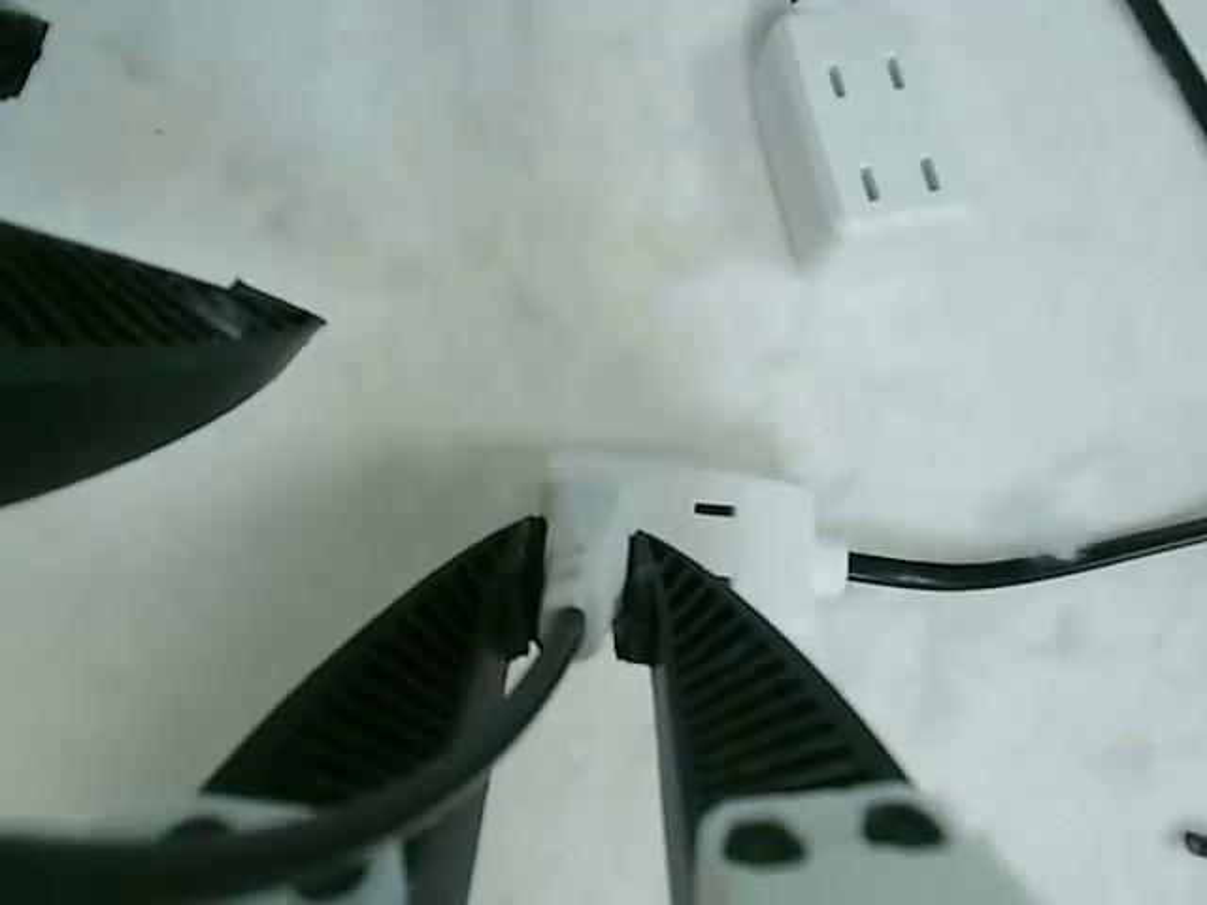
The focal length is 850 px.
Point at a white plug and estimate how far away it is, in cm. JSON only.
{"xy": [853, 121], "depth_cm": 14.0}
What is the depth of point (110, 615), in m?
0.13
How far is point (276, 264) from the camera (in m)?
0.14
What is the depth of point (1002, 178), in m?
0.15
